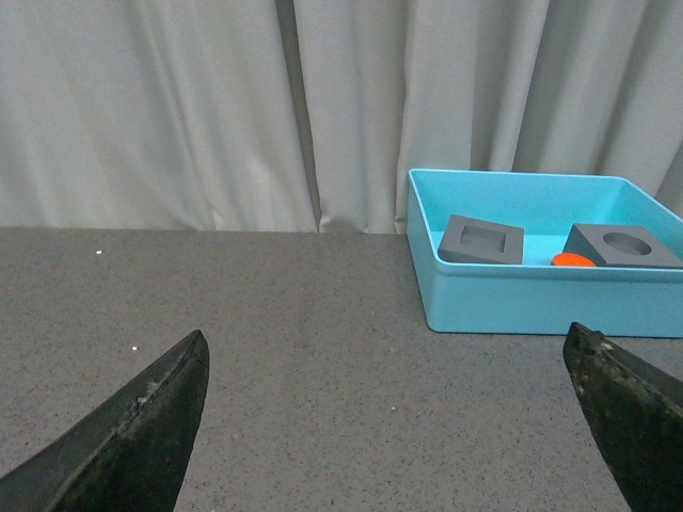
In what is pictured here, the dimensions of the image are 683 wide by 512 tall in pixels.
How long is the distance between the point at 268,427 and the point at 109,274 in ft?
1.083

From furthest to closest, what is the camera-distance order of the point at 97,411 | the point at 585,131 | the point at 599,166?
the point at 599,166 → the point at 585,131 → the point at 97,411

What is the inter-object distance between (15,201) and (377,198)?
1.772 ft

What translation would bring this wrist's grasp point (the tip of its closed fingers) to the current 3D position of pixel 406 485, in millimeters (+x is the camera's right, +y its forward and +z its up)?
(42, 237, -160)

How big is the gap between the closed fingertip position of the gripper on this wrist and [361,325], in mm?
394

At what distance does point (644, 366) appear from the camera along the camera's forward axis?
0.266 feet

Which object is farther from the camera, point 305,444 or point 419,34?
point 419,34

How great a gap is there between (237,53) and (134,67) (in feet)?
0.440

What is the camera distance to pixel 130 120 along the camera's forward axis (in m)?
0.563

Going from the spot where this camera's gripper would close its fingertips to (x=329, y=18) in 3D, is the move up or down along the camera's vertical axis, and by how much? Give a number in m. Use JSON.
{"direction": "up", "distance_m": 0.298}

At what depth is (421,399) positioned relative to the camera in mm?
409

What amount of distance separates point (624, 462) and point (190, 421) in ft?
0.285

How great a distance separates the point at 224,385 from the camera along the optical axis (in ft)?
1.364

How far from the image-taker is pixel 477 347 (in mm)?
470

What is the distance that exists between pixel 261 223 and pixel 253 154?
0.110 m

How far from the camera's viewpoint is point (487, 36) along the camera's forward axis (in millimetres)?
524

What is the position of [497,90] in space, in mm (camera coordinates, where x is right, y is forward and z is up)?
(209, 565, 230)

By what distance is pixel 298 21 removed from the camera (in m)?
0.490

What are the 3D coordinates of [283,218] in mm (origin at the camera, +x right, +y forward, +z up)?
(-88, 653, 68)

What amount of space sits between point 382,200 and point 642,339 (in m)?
0.376

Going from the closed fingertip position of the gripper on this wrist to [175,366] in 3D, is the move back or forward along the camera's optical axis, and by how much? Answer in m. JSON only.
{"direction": "back", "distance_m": 0.019}

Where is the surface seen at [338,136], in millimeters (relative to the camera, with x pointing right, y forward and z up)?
(-3, 558, 166)

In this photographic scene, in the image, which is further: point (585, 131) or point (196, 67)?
point (585, 131)

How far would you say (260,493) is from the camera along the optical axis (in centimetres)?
33.1

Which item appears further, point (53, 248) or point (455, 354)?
point (53, 248)

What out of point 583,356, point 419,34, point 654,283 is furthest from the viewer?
point 419,34

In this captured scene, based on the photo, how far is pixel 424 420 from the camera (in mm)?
390
